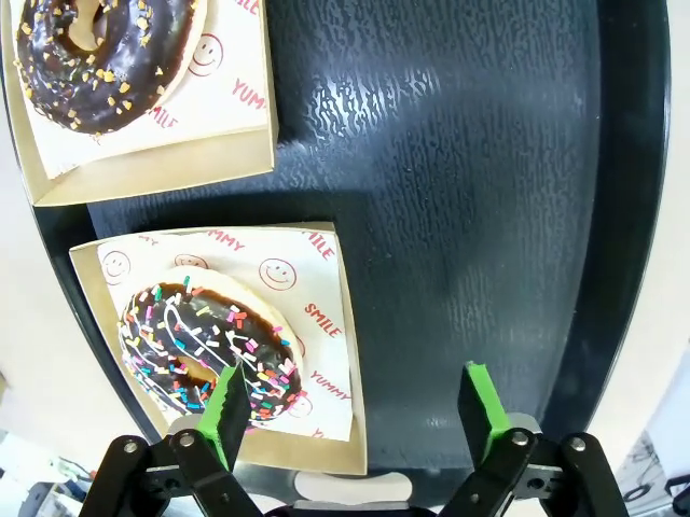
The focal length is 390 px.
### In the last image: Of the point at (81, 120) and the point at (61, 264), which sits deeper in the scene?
point at (61, 264)

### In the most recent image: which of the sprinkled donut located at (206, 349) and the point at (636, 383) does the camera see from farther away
point at (636, 383)

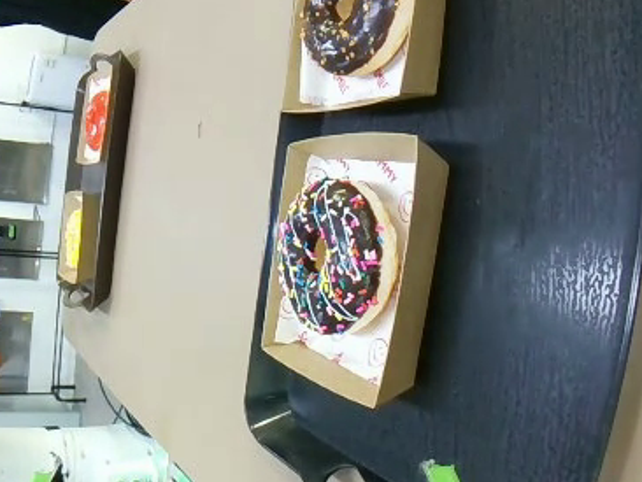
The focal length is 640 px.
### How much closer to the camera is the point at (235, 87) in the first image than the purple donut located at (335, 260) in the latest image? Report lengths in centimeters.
22.5

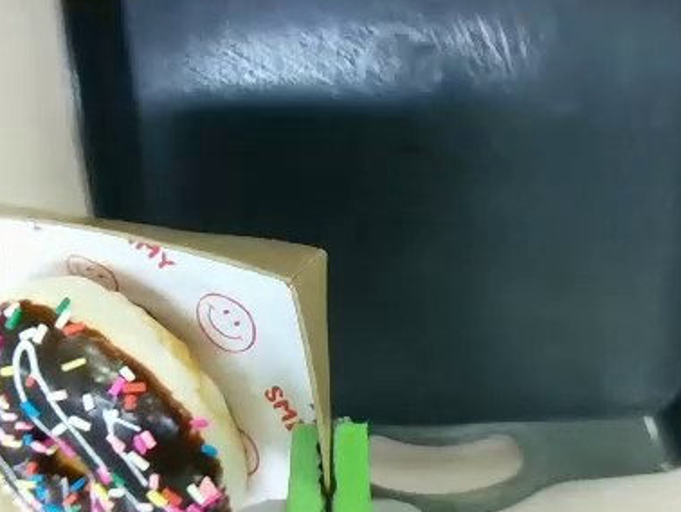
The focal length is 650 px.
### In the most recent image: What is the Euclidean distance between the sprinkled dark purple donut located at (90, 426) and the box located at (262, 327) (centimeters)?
4.7

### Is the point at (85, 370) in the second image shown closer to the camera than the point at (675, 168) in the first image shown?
No

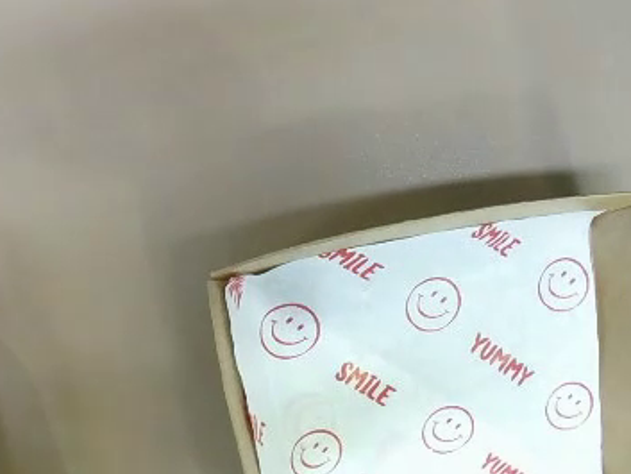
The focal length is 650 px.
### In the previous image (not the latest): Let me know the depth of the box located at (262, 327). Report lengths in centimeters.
14.5

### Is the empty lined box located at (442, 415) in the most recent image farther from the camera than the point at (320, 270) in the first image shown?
Yes

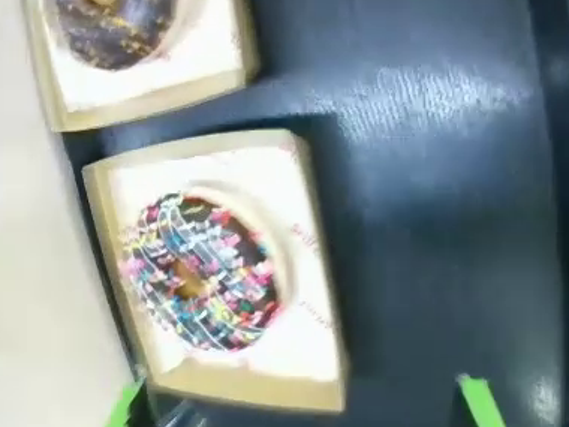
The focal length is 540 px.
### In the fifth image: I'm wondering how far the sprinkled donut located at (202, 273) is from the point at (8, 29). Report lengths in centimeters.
22.9

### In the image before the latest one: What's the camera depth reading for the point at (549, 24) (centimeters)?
19.5

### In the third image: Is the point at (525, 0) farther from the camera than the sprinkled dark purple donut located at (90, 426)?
Yes

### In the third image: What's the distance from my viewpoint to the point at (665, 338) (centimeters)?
28.1

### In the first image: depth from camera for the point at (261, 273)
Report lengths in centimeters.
15.2

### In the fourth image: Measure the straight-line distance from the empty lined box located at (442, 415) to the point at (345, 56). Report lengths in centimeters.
12.0

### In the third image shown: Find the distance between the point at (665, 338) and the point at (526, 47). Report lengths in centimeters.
14.9

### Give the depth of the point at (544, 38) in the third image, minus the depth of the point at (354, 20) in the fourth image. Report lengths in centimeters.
5.5

